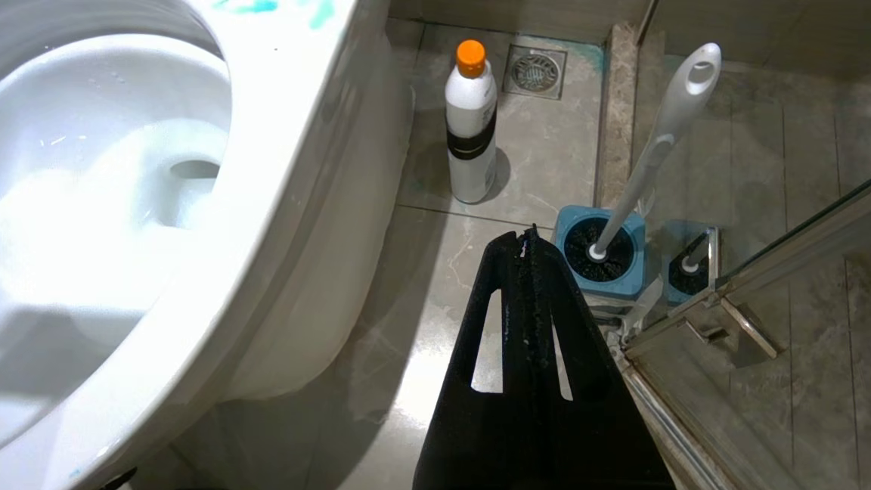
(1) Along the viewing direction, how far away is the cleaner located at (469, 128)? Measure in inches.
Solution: approximately 22.7 in
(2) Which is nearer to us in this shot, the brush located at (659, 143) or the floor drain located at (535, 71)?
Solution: the brush
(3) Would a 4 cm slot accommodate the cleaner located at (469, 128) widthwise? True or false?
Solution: false
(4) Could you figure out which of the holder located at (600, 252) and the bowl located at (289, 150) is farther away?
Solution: the holder
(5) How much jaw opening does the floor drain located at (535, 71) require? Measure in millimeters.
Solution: approximately 100 mm
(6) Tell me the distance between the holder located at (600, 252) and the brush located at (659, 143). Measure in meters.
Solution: approximately 0.225 m
